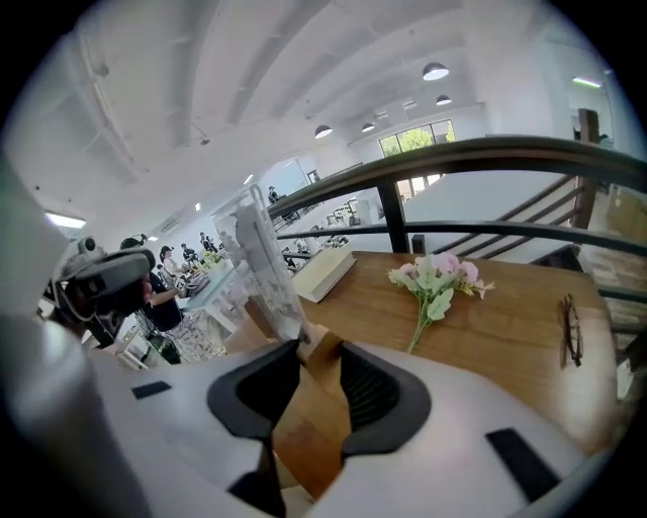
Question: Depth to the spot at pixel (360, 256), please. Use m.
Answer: Measured from the camera, the spot at pixel (360, 256) is 0.567 m away.

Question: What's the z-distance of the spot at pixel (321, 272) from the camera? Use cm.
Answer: The spot at pixel (321, 272) has a depth from the camera of 49.9 cm.

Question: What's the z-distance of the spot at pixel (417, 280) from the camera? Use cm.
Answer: The spot at pixel (417, 280) sits 29.9 cm from the camera.

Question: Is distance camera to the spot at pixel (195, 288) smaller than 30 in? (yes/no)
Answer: no

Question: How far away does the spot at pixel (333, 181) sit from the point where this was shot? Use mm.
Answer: Along the camera's viewing axis, the spot at pixel (333, 181) is 533 mm out.

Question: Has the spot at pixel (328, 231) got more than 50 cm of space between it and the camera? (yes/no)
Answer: yes

